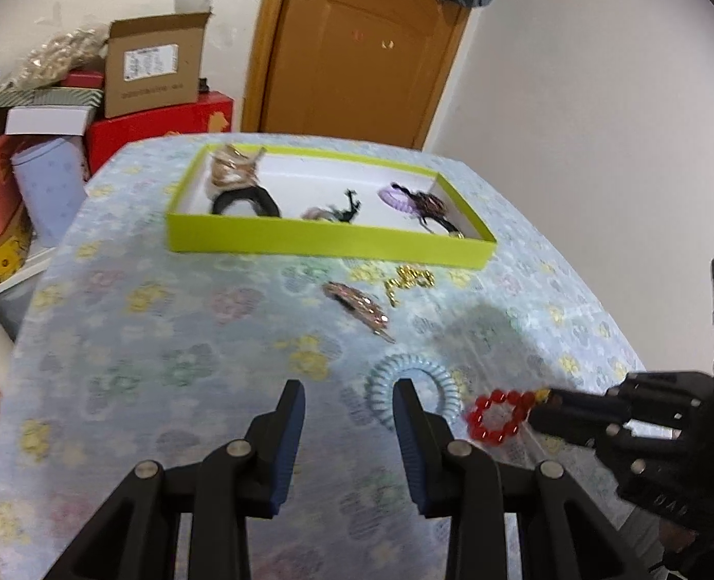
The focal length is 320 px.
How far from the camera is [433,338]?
208 millimetres

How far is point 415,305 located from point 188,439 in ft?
0.567

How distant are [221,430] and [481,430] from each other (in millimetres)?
143

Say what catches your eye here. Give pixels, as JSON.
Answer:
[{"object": "red bead bracelet", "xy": [497, 414]}, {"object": "blue coil hair tie", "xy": [414, 382]}]

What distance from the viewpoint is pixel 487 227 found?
28.8cm

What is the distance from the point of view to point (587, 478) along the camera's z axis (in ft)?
0.482

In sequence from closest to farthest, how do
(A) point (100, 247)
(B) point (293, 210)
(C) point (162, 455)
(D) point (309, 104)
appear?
(C) point (162, 455)
(A) point (100, 247)
(B) point (293, 210)
(D) point (309, 104)

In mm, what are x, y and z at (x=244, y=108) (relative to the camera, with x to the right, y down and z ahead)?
(-352, -589, 845)

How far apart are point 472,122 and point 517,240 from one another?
46.97 inches

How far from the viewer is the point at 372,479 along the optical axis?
0.131 metres

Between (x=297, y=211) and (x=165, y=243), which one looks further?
(x=297, y=211)

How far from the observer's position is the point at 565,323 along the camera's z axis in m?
0.270

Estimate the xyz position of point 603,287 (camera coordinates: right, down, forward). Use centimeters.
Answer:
(94.4, -2.4, 93.8)

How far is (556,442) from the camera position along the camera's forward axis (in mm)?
167

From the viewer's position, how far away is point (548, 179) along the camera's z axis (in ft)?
3.405

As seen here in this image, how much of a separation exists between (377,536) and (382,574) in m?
0.020

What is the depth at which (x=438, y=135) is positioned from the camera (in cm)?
144.6

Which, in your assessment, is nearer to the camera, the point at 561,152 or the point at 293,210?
the point at 293,210
